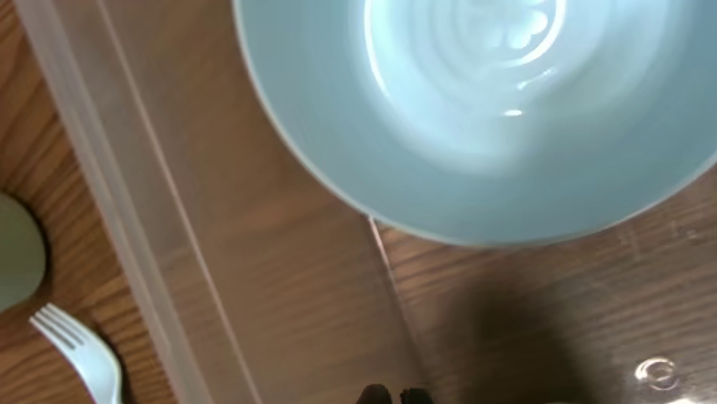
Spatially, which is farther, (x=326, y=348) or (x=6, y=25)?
(x=6, y=25)

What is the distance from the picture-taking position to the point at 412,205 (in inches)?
4.84

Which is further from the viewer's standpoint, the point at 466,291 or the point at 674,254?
the point at 466,291

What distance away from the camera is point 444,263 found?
182 mm

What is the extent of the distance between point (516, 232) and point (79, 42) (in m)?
0.21

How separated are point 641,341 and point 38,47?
27.5 centimetres

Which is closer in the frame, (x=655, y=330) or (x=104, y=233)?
(x=655, y=330)

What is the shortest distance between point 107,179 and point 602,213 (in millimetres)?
209

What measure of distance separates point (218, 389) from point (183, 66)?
141 millimetres

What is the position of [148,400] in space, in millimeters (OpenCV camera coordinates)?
(-101, 96, 247)

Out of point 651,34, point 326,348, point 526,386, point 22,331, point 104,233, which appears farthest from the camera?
point 22,331

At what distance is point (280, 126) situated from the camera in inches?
4.87

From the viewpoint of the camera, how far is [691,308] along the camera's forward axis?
15.3 cm

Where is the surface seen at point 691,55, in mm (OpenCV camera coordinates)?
(81, -36, 118)

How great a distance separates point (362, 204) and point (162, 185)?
0.14m

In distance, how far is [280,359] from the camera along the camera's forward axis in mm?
215

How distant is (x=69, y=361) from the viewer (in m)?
0.26

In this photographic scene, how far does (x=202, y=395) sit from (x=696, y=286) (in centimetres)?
20.8

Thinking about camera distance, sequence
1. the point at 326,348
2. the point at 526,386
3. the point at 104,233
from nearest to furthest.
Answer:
the point at 526,386
the point at 326,348
the point at 104,233

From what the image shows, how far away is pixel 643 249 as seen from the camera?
0.16 m

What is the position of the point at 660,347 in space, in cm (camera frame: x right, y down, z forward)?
(10.1, 4.9, 15.8)

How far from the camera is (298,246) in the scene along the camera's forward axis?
0.669 ft

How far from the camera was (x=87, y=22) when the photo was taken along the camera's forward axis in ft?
0.74
